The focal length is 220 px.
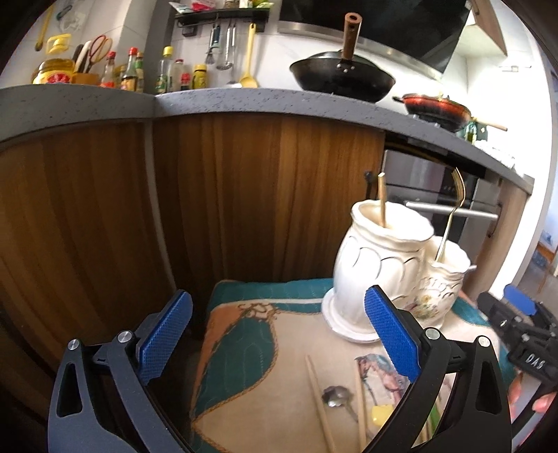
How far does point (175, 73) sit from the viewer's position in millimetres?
581

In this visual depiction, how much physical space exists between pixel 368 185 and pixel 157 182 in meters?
0.430

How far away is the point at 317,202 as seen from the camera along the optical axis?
17.02 inches

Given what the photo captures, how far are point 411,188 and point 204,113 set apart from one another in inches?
18.59

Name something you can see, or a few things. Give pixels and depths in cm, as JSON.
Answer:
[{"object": "holder", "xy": [379, 264], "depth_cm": 17.1}, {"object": "small spoon", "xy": [336, 397], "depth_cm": 16.2}]

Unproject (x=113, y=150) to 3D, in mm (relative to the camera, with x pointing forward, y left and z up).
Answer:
(232, 247, 119)

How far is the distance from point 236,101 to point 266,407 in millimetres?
416

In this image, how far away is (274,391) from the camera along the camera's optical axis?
16.9cm

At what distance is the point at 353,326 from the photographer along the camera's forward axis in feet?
0.715

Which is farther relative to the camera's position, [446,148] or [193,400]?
[446,148]

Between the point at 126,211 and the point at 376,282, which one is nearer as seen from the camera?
the point at 376,282

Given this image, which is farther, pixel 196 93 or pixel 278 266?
pixel 278 266

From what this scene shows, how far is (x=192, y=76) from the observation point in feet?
2.176

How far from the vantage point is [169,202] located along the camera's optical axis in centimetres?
40.3

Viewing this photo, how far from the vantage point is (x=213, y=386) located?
0.543 feet

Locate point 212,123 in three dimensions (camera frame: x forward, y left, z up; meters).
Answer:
(0.341, 0.120, 0.194)

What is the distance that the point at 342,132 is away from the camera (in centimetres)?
36.9

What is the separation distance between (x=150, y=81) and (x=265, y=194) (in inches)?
25.56
